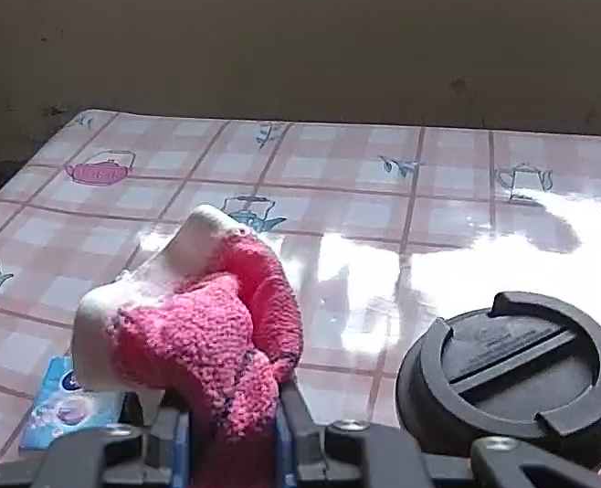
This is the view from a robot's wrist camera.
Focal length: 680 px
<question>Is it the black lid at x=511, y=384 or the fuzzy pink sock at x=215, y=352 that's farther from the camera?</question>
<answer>The black lid.</answer>
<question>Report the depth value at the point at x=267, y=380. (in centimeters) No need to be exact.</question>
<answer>~13cm.</answer>
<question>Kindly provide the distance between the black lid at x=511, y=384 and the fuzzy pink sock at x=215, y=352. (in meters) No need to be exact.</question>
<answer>~0.14m.</answer>
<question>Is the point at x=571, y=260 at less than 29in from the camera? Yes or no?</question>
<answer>Yes.</answer>
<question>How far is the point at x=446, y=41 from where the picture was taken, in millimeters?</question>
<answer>~1147mm.</answer>
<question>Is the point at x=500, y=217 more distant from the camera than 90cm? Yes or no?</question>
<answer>No.</answer>
